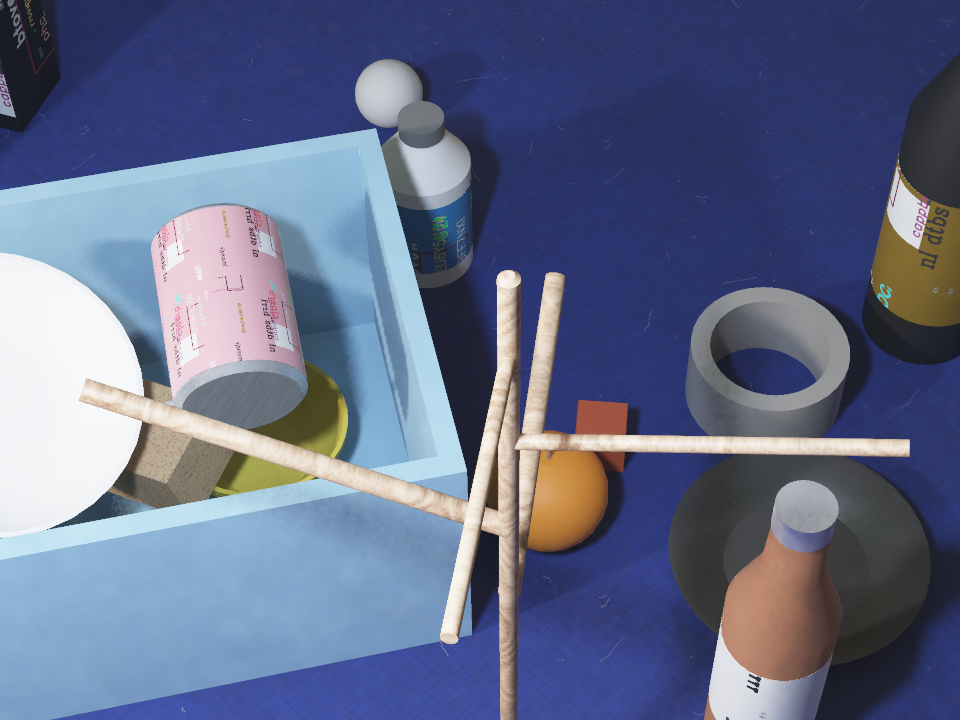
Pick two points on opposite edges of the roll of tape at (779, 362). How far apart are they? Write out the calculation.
Physical span ~ 10.0 cm
Edges: (688, 361), (848, 363)
Span in pixels = sqrt((848 - 688)**2 + (363 - 361)**2) = 160 px
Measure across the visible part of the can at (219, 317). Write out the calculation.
Physical span ~ 7.2 cm
Edges: (162, 327), (292, 306)
Span in pixels = sqrt((292 - 162)**2 + (327 - 306)**2) = 132 px
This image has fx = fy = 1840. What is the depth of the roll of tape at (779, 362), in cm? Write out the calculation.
Depth = focal length * physical span / span in pixels = 1840 * 10.0 / 160 = 115.0 cm
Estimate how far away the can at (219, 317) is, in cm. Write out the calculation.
Depth = focal length * physical span / span in pixels = 1840 * 7.2 / 132 = 100.4 cm
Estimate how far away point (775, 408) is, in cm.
113.7
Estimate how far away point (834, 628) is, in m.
0.93
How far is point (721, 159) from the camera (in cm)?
133.7
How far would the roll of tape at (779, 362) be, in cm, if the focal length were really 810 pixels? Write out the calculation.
Depth = focal length * physical span / span in pixels = 810 * 10.0 / 160 = 50.6 cm
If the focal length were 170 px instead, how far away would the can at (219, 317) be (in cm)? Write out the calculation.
Depth = focal length * physical span / span in pixels = 170 * 7.2 / 132 = 9.3 cm
